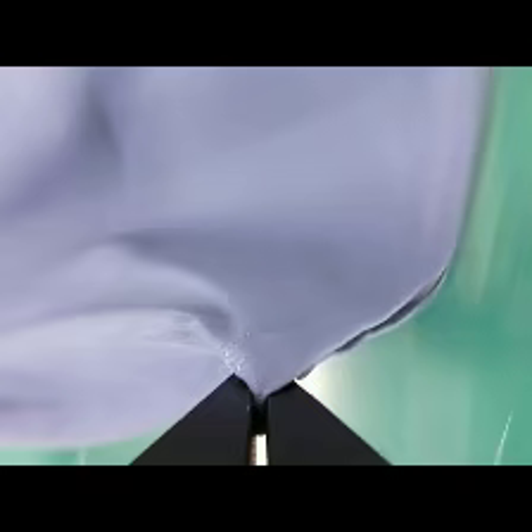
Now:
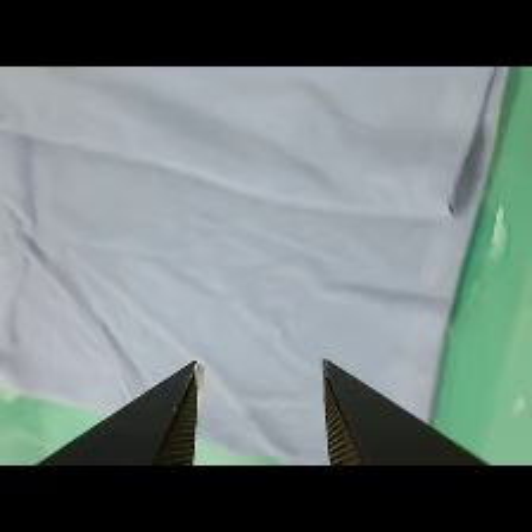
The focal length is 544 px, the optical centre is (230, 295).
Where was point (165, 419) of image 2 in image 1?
on the gripper
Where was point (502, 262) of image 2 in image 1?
out of view
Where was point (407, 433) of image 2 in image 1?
on the gripper
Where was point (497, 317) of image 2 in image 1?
out of view
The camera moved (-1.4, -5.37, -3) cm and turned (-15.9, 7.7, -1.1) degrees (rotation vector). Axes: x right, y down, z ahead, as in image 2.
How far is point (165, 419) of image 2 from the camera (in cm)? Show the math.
In image 1: it moves with the camera, so can't triangulate
Estimated depth ~ 12.7 cm
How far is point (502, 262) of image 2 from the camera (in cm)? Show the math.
In image 1: out of view, so can't triangulate
Estimated depth ~ 31.8 cm
